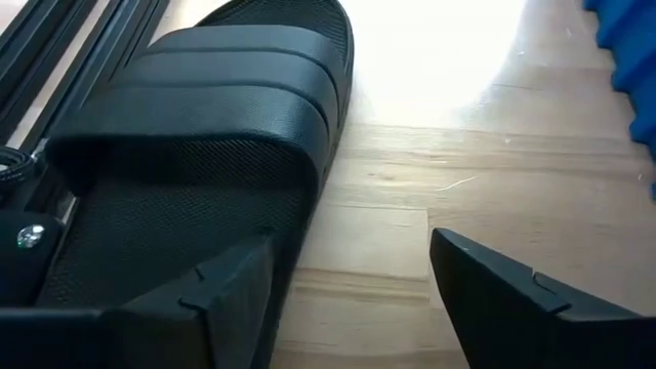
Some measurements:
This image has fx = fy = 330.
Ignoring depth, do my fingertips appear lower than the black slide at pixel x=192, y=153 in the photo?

yes

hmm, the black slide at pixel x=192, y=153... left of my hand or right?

left

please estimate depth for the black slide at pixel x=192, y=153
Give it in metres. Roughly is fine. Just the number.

0.11

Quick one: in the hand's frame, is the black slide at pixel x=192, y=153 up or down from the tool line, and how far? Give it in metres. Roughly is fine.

0.03 up

